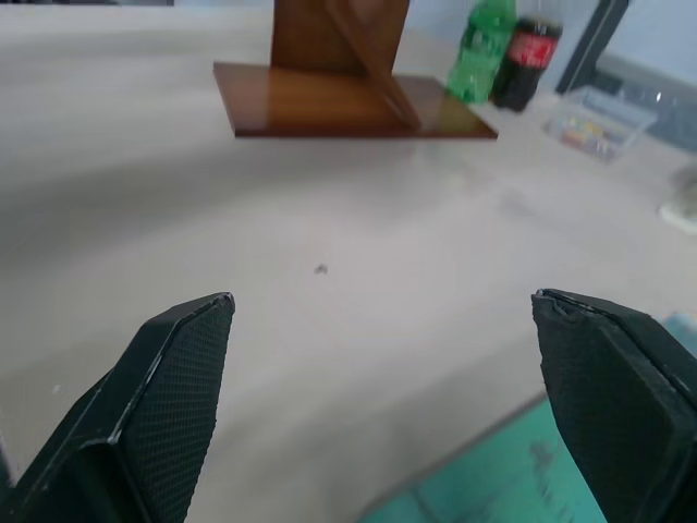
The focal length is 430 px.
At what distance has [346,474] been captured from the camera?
0.18 metres

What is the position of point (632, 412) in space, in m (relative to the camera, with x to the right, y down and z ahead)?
(0.044, 0.023, 0.064)

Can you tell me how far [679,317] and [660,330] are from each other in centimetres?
30.4

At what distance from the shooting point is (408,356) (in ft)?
0.78

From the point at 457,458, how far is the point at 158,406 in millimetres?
158

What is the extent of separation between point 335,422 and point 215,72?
0.43 meters

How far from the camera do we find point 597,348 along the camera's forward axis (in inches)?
2.86

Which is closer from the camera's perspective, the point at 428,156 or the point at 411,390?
the point at 411,390

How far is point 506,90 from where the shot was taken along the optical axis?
55.9 cm

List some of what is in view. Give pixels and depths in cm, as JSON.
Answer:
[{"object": "green bottle", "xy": [480, 52], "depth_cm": 51.2}]

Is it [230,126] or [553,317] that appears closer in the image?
[553,317]

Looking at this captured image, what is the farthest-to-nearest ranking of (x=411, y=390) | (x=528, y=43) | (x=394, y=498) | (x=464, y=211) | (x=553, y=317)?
(x=528, y=43) > (x=464, y=211) > (x=411, y=390) > (x=394, y=498) > (x=553, y=317)

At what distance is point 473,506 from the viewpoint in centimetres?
16.8

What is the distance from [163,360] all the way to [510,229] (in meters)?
0.34

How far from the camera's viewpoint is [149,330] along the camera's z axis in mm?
73

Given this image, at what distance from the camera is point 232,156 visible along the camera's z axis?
14.34 inches

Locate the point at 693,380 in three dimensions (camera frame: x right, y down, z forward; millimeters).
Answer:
(50, 17, 60)

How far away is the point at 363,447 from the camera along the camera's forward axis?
193 mm
